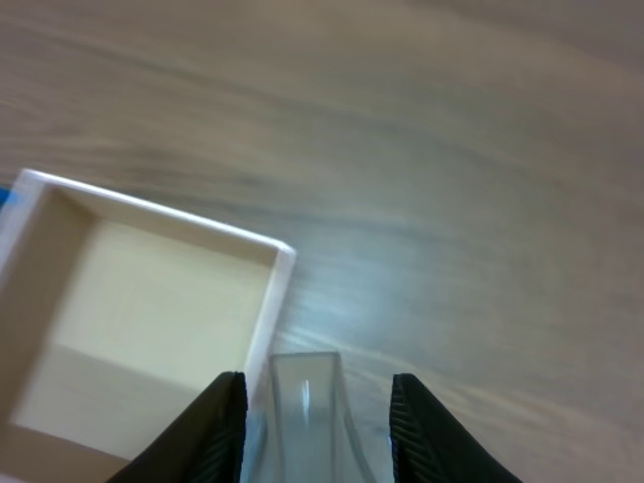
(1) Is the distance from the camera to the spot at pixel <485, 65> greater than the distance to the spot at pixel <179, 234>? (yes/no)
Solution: yes
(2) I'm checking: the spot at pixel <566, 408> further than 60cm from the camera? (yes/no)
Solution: no
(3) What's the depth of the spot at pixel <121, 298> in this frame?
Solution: Somewhere near 36.9cm.
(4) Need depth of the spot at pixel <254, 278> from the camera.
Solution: The camera is 37.9cm from the spot at pixel <254, 278>.
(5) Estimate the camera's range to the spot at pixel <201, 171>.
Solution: Depth: 40.2cm.
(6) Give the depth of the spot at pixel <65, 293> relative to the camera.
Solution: Roughly 36.1cm from the viewpoint.
